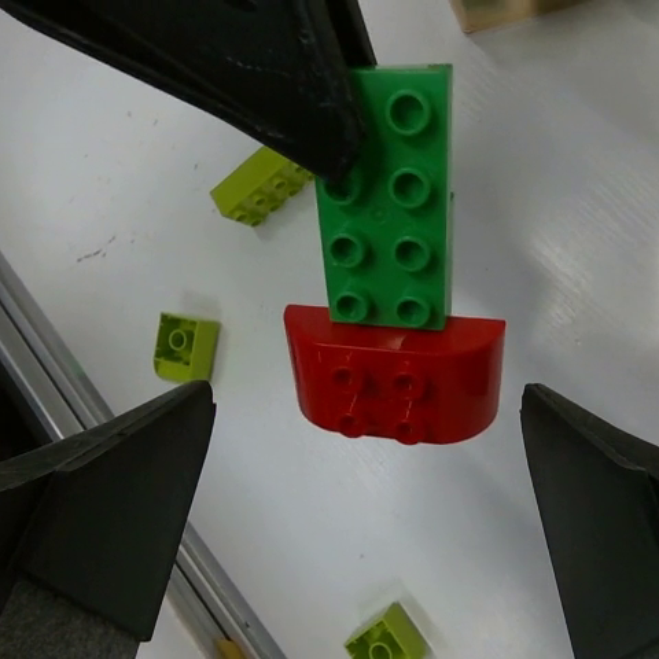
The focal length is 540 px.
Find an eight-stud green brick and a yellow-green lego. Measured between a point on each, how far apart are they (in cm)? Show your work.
Eight-stud green brick: pixel (383, 218), depth ≈ 12.6 cm
Yellow-green lego: pixel (256, 191), depth ≈ 31.9 cm
Gap in the image plane ≈ 9.4 cm
Depth gap = 31.9 − 12.6 = 19.3 cm
Total distance = √(gap in the image plane² + depth gap²) = √(9.4² + 19.3²) = 21.5 cm
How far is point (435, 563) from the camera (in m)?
0.305
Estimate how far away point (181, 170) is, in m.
0.375
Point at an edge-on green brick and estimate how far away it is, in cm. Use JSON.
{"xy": [390, 637], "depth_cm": 29.6}
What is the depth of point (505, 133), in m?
0.300
